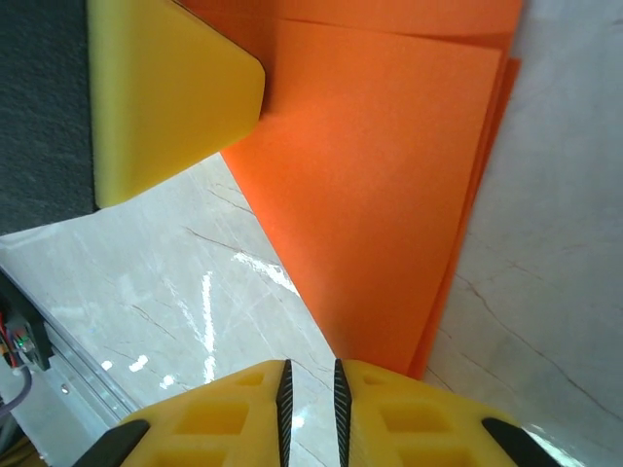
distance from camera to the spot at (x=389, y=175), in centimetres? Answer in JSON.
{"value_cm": 7.4}

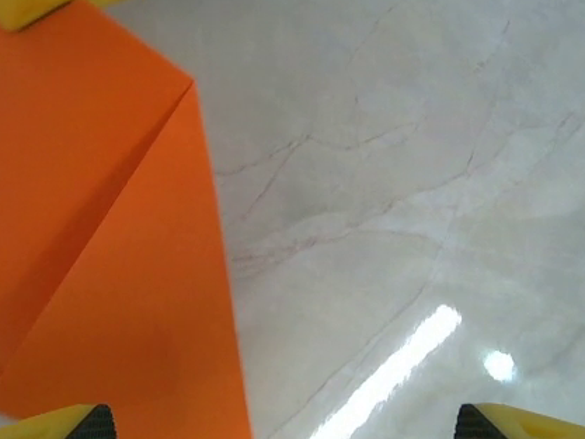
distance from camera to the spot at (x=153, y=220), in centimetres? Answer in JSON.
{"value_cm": 15.0}

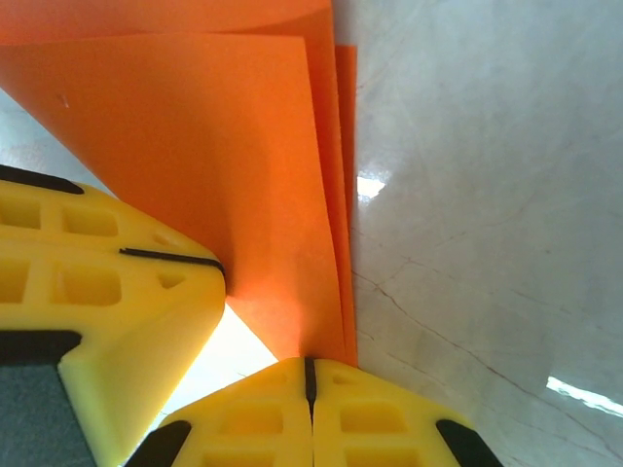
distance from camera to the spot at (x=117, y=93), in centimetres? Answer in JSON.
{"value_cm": 7.4}

